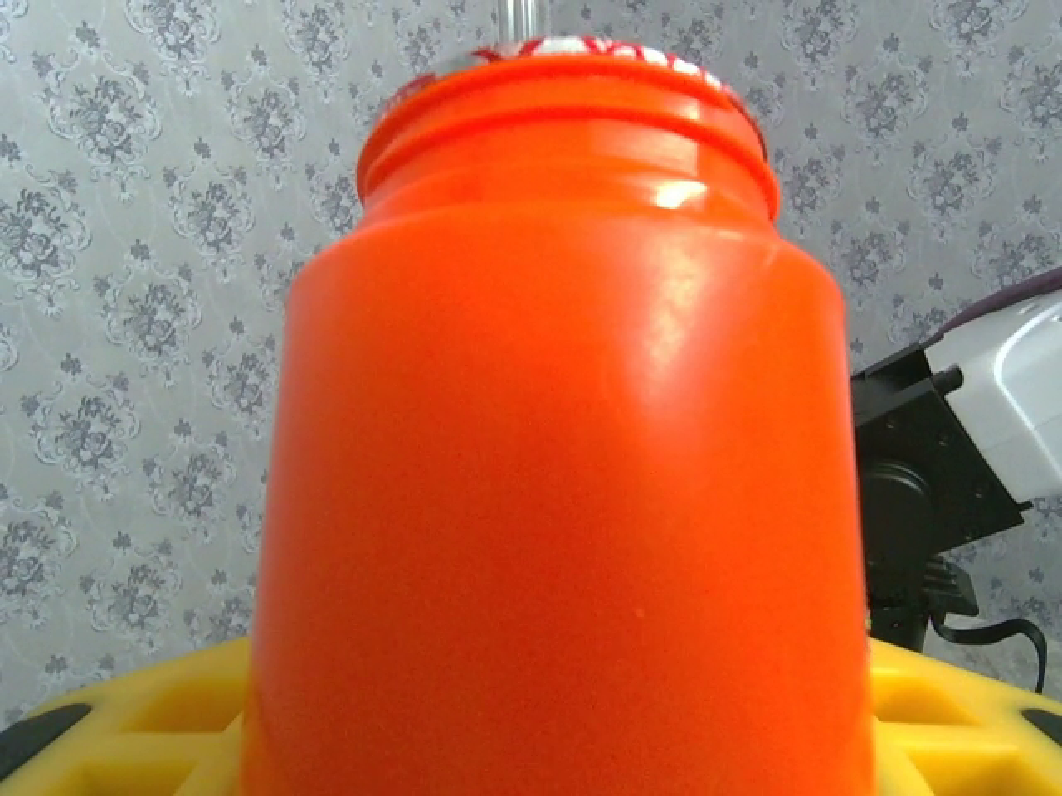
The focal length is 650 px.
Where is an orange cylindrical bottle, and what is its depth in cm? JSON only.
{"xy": [561, 564], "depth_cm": 4.7}
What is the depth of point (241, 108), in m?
0.48
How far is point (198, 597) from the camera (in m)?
0.51
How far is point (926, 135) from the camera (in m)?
0.54
